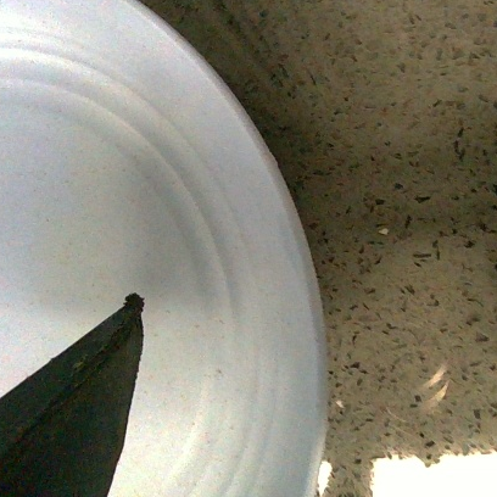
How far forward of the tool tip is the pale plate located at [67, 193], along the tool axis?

about 4.2 cm

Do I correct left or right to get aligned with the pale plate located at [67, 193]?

left

